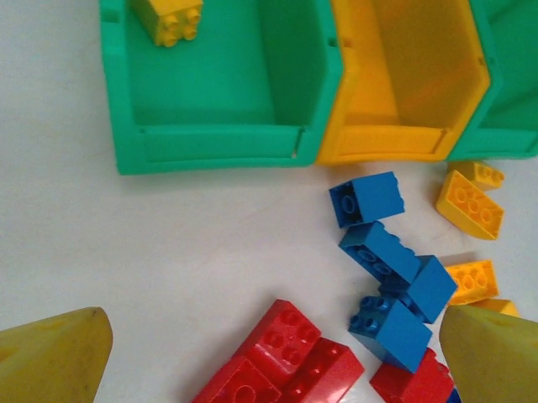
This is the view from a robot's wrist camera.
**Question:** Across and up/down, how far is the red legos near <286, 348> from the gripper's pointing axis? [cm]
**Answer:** Right 0.8 centimeters, then down 9.6 centimeters.

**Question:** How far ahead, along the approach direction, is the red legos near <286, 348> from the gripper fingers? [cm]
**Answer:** 7.3 centimeters.

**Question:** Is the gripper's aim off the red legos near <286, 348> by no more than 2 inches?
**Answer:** No.

